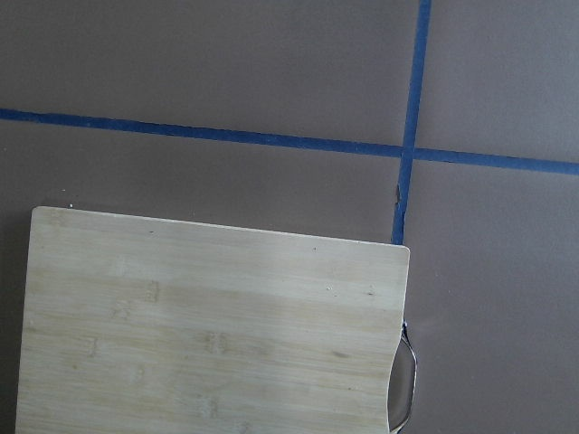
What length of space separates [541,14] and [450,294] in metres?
0.260

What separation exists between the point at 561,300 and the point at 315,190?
24.1 centimetres

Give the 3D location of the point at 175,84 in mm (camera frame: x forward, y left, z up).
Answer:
(381, 105, 120)

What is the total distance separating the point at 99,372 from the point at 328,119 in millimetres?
307

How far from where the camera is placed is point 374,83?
1.229 ft

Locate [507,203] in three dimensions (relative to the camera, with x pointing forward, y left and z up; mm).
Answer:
(373, -194, 11)

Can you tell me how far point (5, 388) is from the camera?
389mm

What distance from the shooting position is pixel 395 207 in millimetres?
376

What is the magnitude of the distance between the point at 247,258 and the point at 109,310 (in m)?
0.133

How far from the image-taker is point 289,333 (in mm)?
370

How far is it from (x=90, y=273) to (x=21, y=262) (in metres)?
0.073

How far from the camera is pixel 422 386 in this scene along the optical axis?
37.8cm

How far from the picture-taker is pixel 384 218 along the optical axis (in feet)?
1.235

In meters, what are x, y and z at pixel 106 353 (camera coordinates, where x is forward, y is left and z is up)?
(0.374, 0.165, -0.123)

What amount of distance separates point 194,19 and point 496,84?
276mm

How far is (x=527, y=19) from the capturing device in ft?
1.208

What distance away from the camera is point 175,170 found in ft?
1.255

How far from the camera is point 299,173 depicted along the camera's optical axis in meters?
0.379
